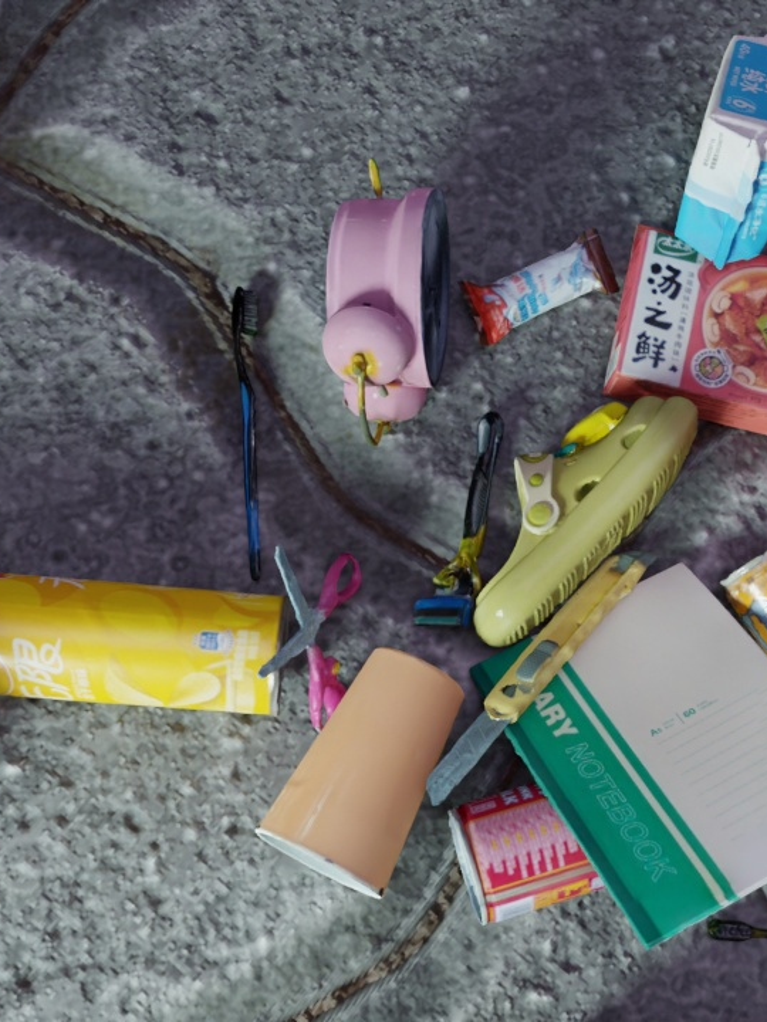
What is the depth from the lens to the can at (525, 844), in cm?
72.5
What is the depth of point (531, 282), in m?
0.821
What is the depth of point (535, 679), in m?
0.741
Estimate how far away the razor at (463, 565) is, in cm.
79.4
